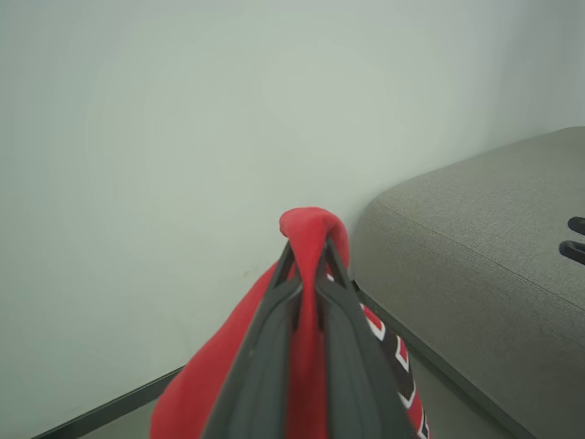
Operator: Of the spot at [73, 111] and the spot at [97, 211], which is a longer way from the camera? Tell me briefly.
Robot: The spot at [97, 211], by depth.
Operator: How far is the spot at [73, 111] located from the spot at [441, 36]? Tell me briefly.
Robot: My estimate is 68.7 cm.
Operator: hey which is further back, the spot at [443, 128] or the spot at [495, 224]
Tell me briefly.
Robot: The spot at [443, 128] is further.
Operator: How far off is the spot at [412, 100] from whoever took this picture? Tell me briefly.
Robot: Roughly 65.9 cm from the viewpoint.
Operator: From the camera's viewpoint, is the spot at [3, 246] closer in than the spot at [441, 36]? Reply YES or NO.
Robot: YES.
Operator: Checking: how far is the spot at [412, 100] from the spot at [3, 246]? Tell me briefly.
Robot: I get 76.8 cm.
